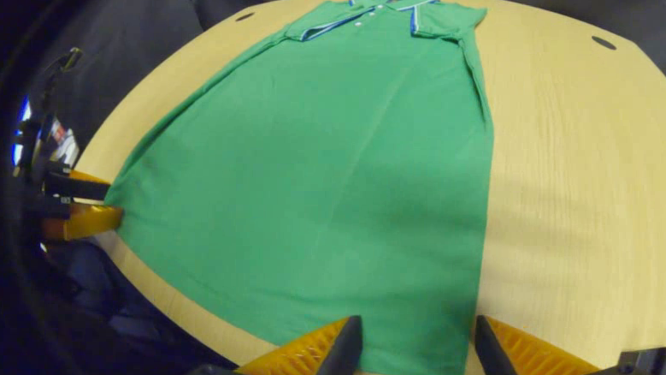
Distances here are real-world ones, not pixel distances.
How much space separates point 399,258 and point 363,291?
0.030 meters

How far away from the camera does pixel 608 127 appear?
0.156 m

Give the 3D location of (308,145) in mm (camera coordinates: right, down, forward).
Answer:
(-21, -37, 220)

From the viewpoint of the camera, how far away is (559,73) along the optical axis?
213 mm

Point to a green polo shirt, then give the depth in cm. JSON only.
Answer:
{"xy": [346, 172], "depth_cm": 19.5}

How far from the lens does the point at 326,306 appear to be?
0.481 feet

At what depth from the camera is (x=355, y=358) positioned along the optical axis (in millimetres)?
116

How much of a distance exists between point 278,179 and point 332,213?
0.186 ft

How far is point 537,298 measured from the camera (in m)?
0.112

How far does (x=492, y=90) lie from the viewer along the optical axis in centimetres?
21.3

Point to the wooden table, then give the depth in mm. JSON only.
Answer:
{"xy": [602, 188], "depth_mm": 131}

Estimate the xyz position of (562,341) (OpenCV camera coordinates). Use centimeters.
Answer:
(12.2, 10.1, 9.1)

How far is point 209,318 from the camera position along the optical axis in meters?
0.160

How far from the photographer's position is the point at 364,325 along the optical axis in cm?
13.5

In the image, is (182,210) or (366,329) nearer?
(366,329)

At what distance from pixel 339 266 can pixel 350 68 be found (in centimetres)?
23.1

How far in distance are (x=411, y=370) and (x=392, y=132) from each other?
186 mm

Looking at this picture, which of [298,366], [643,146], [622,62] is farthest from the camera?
[622,62]

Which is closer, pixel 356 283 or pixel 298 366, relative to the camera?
pixel 298 366
